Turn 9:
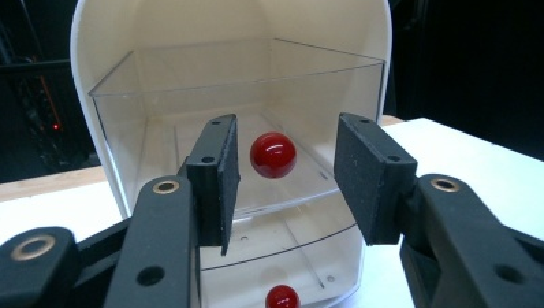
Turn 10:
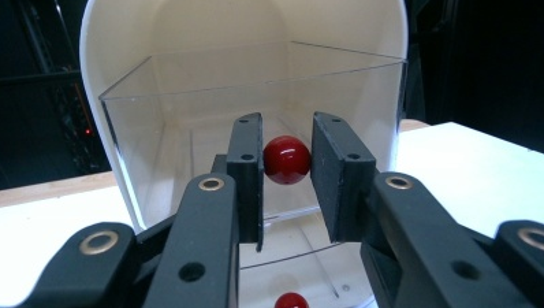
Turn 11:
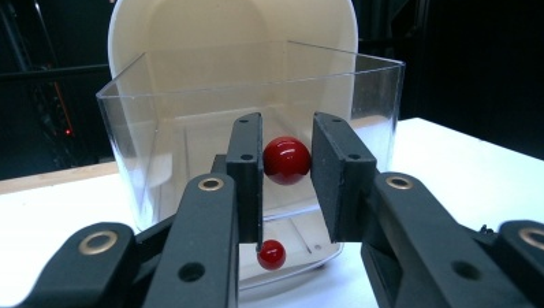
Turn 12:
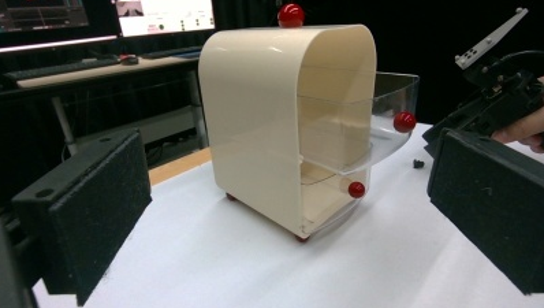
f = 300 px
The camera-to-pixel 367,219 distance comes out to thirty-five centimetres.
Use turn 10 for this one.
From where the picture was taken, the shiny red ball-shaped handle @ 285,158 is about ten centimetres away.
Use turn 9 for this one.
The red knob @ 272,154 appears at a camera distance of ten centimetres.
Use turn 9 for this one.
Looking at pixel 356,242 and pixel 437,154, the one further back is pixel 437,154.
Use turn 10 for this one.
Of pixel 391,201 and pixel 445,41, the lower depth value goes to pixel 391,201.
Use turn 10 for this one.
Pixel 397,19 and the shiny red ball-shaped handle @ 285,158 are eight centimetres apart.
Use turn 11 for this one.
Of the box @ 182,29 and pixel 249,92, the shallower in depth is pixel 249,92.
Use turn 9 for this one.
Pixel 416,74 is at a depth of one hundred forty-three centimetres.
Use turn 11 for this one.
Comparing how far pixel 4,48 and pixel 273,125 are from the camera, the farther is pixel 4,48.
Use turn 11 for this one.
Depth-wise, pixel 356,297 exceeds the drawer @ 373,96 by eleven centimetres.
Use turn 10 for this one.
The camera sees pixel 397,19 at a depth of thirteen centimetres.
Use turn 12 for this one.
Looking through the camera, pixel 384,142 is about twenty-four centimetres away.
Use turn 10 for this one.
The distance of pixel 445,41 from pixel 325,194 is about one hundred fifty-five centimetres.
